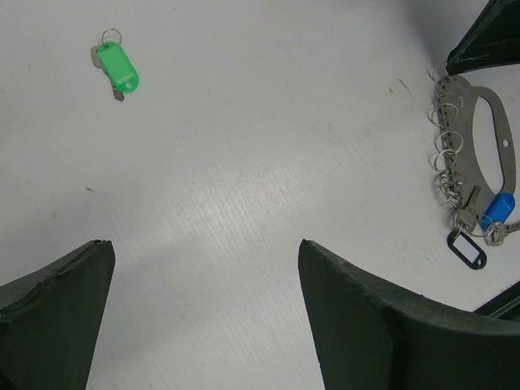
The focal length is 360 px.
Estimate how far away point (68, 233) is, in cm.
30.6
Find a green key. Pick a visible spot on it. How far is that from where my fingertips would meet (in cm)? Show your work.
Where the fingertips would meet: pixel (203, 249), depth ~ 14.9 cm
Green key: pixel (117, 66), depth ~ 31.3 cm
Forward = object depth - fingertip depth = 31.3 - 14.9 = 16.4 cm
Right of the fingertips ~ -7.6 cm
Down from the fingertips ~ -13.8 cm
Total distance = sqrt(forward**2 + right**2 + down**2) = sqrt(16.4**2 + (-7.6)**2 + (-13.8)**2) = 22.7 cm
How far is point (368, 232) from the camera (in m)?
0.336
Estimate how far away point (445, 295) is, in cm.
34.1
